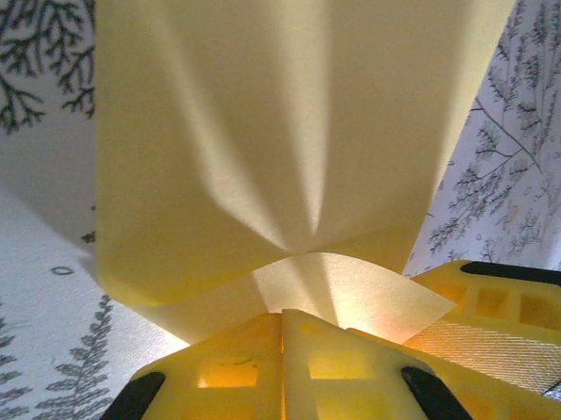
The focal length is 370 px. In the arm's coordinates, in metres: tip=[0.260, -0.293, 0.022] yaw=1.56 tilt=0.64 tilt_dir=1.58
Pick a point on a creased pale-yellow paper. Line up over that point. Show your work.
Creased pale-yellow paper: at (284, 106)
Spot straight below the gripper: (268, 315)
Offset right in the image ≈ 0.005 m
Offset up in the image ≈ 0.054 m
Image right, in the arm's axes = (cos(yaw), sin(yaw)) = (cos(1.56), sin(1.56)) = (0.011, 1.000)
Image up, in the arm's axes = (-sin(yaw), cos(yaw)) = (-1.000, 0.011)
Move = offset right × image right + offset up × image up = 0.005 × (0.011, 1.000) + 0.054 × (-1.000, 0.011) = (-0.054, 0.006) m
Target = tip + move = (0.260, -0.293) + (-0.054, 0.006) = (0.206, -0.287) m
Length of the move = √((-0.054)² + 0.006²) = 0.054 m
Lined up already (within 0.02 m)? 0.054 ≥ 0.02, so no
